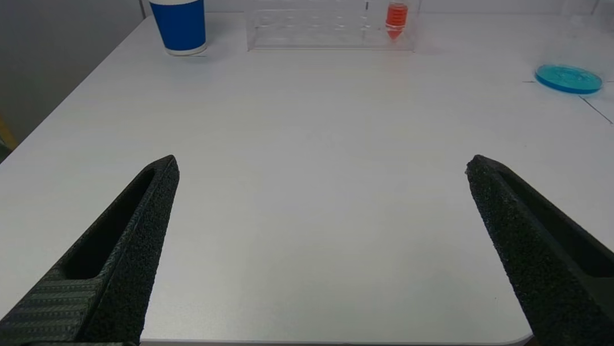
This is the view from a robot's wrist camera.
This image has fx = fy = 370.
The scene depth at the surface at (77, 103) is 16.1 inches.
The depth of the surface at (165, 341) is 8.1 inches.
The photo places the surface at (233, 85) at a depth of 17.6 inches.
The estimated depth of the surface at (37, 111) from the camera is 34.0 inches.
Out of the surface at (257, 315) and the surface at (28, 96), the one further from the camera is the surface at (28, 96).
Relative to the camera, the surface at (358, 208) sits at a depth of 11.5 inches.
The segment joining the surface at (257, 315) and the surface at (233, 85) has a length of 12.0 inches.
